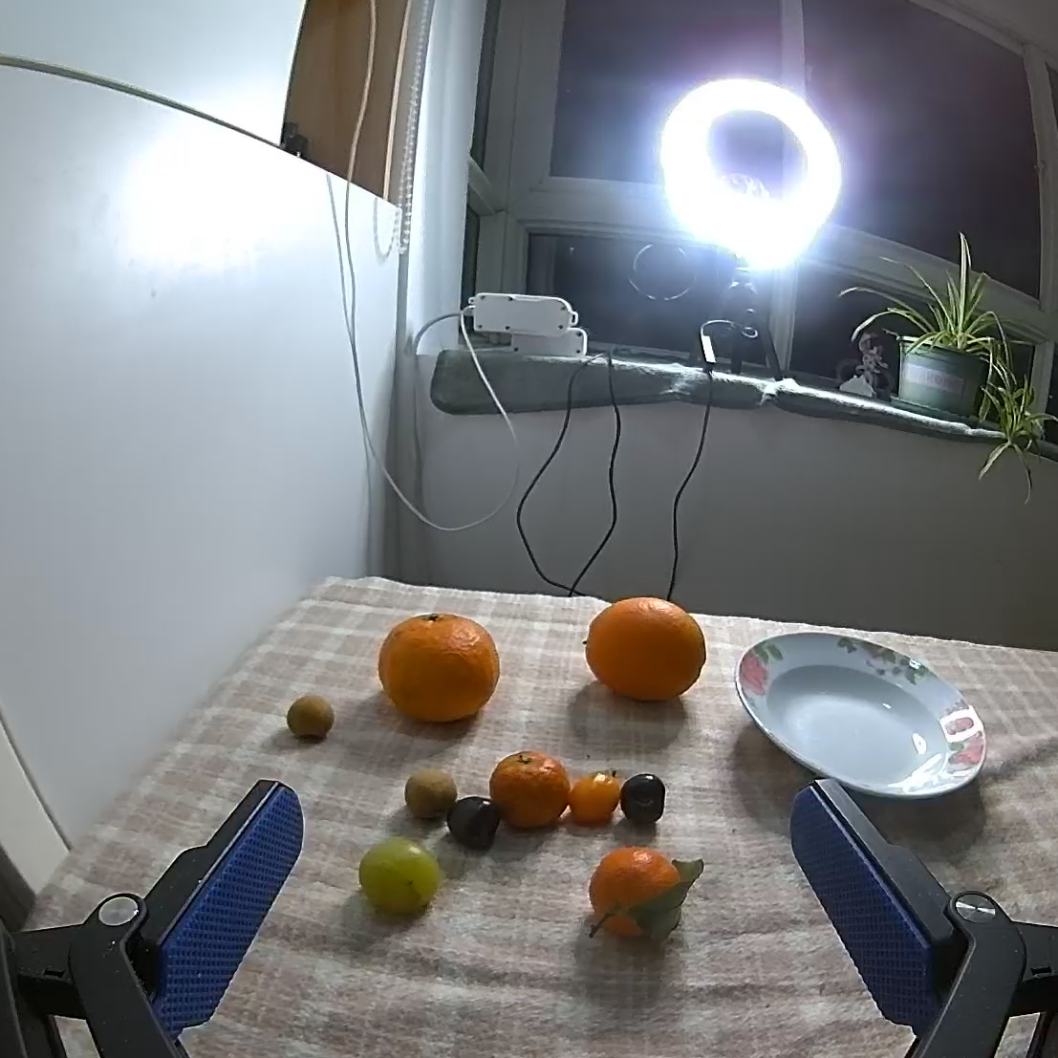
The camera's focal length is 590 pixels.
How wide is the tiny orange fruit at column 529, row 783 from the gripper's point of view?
3.8cm

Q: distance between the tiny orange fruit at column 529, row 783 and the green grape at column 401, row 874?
7.7cm

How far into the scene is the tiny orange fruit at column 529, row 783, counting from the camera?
27.1cm

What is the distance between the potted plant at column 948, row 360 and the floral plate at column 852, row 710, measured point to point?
63.5cm

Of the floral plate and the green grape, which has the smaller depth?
The green grape

